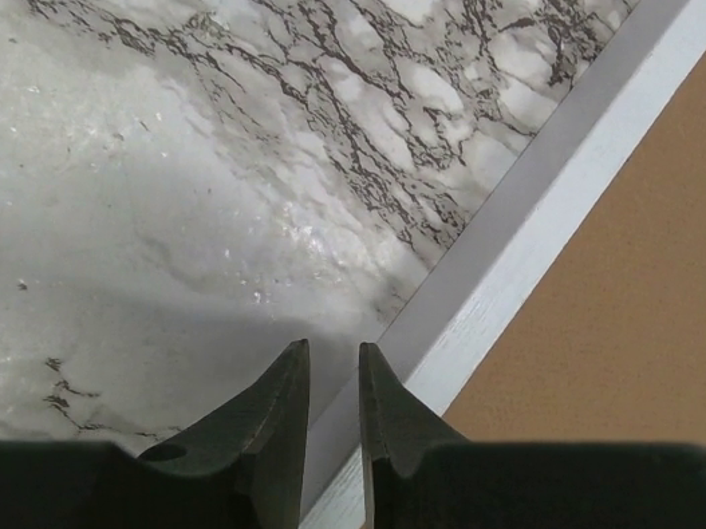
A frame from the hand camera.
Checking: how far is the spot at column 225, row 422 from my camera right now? 0.088m.
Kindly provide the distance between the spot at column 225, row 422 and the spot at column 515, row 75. 0.149m.
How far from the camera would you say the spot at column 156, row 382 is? 0.142m.
